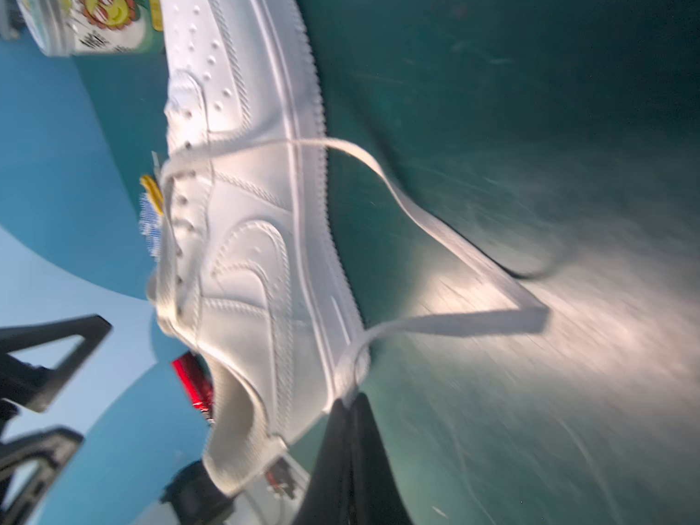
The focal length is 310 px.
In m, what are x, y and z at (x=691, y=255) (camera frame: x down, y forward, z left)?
(-0.002, 0.096, -0.105)

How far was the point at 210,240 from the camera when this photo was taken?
14.9 centimetres

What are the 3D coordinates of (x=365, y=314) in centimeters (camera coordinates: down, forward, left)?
(3.2, 21.7, -1.1)

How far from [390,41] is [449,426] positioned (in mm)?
205

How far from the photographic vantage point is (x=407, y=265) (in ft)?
0.568

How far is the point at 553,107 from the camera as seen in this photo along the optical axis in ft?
0.336

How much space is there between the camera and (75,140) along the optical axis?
564 millimetres

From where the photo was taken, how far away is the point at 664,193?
9.4 centimetres

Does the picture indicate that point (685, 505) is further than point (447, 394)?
No

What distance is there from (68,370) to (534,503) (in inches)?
11.22

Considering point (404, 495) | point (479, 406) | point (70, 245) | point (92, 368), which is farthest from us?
point (92, 368)

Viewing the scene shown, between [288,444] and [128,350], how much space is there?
26.28 inches

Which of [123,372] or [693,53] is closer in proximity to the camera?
[693,53]

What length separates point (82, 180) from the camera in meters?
0.580

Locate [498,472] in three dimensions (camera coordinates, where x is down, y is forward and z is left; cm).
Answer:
(11.2, 19.1, -8.5)

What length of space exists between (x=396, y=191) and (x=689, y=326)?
11.5cm

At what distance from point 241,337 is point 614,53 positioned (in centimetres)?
17.7

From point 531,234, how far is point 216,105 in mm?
146

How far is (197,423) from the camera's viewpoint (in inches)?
32.17

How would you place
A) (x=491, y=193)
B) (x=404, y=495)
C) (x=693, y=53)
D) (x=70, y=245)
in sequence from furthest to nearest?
(x=70, y=245)
(x=404, y=495)
(x=491, y=193)
(x=693, y=53)

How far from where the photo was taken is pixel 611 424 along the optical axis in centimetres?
13.5

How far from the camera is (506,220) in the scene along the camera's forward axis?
5.06 inches

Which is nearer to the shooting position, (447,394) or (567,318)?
(567,318)
